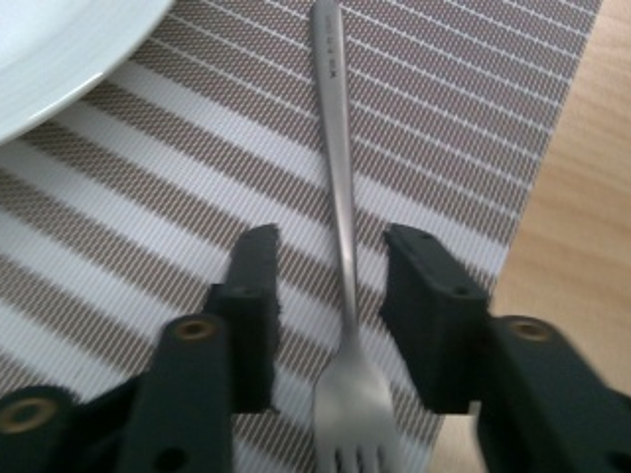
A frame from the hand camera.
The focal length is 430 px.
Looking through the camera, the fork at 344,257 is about 134mm away.
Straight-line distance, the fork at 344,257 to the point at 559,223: 76mm.
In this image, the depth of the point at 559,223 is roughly 149mm.
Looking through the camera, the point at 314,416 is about 118mm away.
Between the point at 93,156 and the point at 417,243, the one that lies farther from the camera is the point at 93,156.
